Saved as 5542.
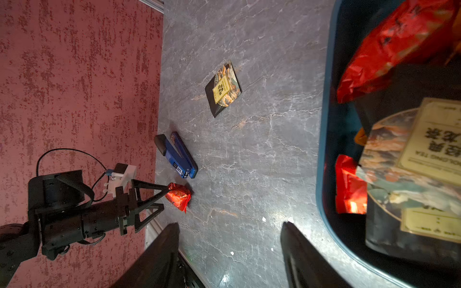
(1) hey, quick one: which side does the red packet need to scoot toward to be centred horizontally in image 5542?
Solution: left
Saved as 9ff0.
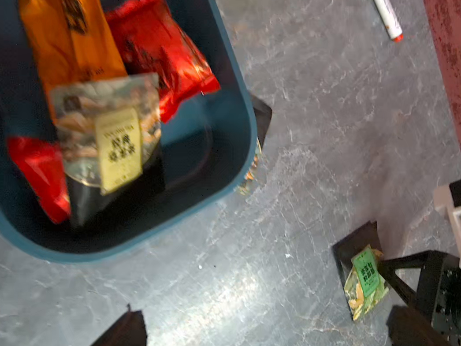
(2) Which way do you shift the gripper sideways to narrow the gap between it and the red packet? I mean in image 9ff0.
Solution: left
